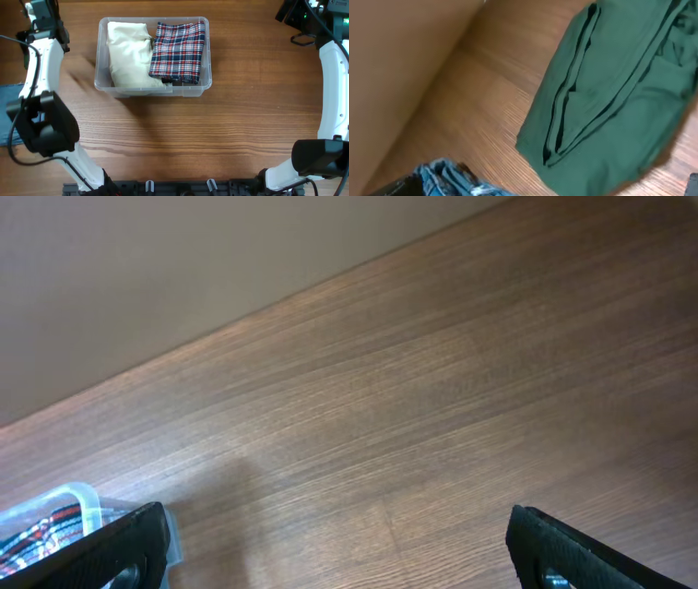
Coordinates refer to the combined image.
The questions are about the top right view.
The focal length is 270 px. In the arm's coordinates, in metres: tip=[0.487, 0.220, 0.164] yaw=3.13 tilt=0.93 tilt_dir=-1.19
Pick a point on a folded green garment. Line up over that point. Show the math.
Folded green garment: at (623, 82)
Where the gripper would land: (644, 194)
Error right in the image ≈ 0.001 m
Error up in the image ≈ 0.087 m
Image right, in the arm's axes = (cos(yaw), sin(yaw)) = (cos(3.13), sin(3.13)) = (-1.000, 0.012)
Image up, in the arm's axes = (-sin(yaw), cos(yaw)) = (-0.012, -1.000)
Move = error right × image right + error up × image up = 0.001 × (-1.000, 0.012) + 0.087 × (-0.012, -1.000) = (-0.002, -0.087) m
New position = tip + move = (0.487, 0.220) + (-0.002, -0.087) = (0.485, 0.133) m
Distance to move = √((-0.002)² + (-0.087)²) = 0.087 m
Already lined up (within 0.02 m)? 0.087 ≥ 0.02, so no
